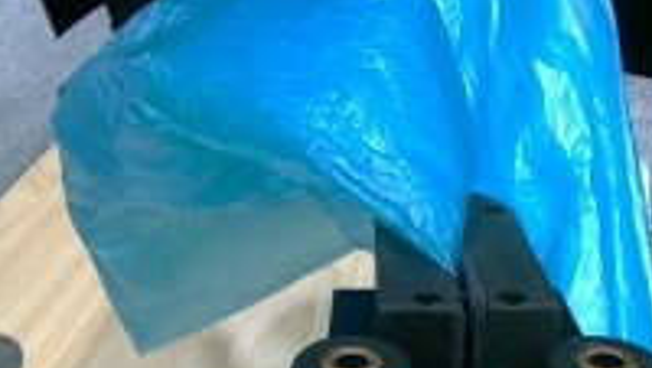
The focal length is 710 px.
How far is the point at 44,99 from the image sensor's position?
160.6cm

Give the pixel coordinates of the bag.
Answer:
[366, 115]

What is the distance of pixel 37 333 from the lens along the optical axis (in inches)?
17.33

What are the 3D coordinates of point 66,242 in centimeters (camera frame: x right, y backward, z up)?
(-17.5, -49.1, -4.1)

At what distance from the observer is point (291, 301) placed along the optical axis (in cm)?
44.1

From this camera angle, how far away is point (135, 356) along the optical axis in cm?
42.3

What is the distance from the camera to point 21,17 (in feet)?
6.06

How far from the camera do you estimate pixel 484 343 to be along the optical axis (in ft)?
0.26

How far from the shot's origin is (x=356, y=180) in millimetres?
99

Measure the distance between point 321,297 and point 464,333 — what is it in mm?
363

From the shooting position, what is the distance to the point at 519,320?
0.255 ft

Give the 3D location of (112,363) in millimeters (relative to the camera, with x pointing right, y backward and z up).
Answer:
(-125, -420, -106)
